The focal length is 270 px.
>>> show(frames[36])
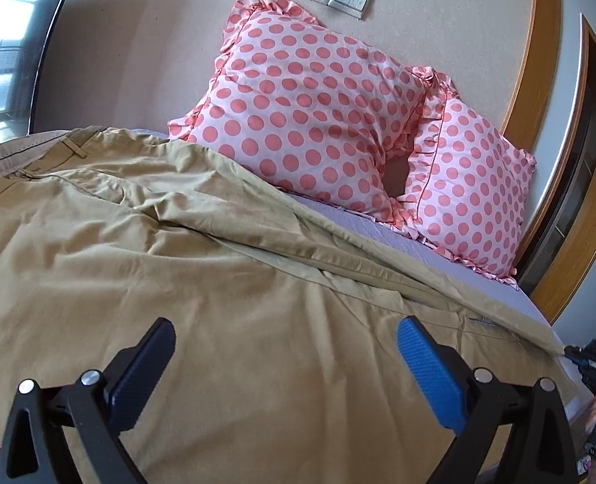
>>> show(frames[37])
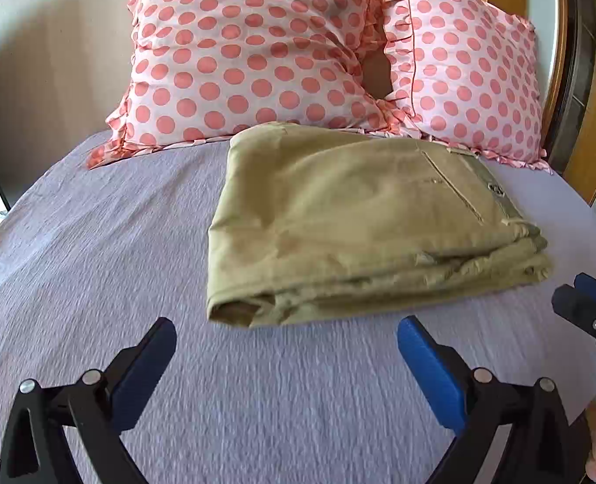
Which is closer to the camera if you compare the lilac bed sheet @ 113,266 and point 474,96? the lilac bed sheet @ 113,266
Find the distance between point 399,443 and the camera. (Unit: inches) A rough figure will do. 4 inches
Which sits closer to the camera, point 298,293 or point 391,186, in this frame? point 298,293
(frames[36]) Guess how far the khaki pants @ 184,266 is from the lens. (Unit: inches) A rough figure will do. 7 inches
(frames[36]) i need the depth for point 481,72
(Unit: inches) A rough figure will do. 20 inches
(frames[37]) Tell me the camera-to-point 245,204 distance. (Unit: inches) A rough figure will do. 8 inches
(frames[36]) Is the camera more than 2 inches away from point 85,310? yep
